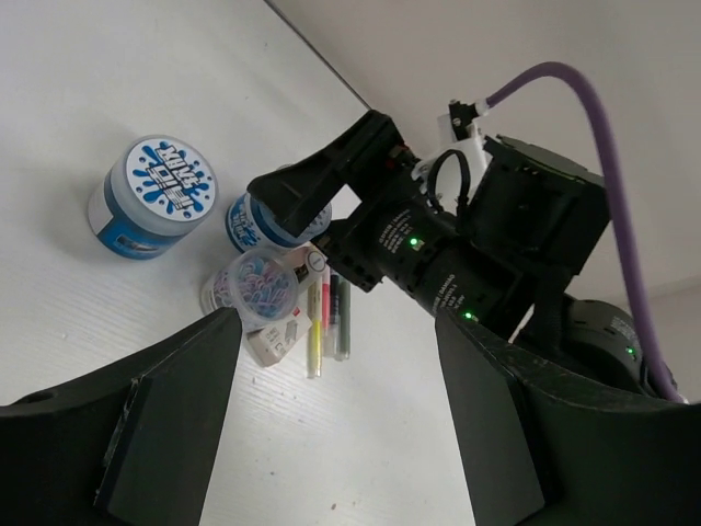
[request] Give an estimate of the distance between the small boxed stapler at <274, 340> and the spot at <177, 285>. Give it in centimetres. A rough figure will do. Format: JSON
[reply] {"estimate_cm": 9}
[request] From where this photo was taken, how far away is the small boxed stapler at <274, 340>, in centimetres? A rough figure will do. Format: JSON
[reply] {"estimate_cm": 36}
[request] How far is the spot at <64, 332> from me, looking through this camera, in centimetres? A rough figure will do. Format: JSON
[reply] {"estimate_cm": 26}
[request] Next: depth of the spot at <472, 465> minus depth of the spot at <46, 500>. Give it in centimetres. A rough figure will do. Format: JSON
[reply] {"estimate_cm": 5}
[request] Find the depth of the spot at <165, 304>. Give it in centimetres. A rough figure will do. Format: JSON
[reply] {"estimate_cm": 31}
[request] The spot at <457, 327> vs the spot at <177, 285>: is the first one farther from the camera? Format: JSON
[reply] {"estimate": false}
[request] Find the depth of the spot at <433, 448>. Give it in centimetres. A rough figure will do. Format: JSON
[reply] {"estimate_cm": 48}
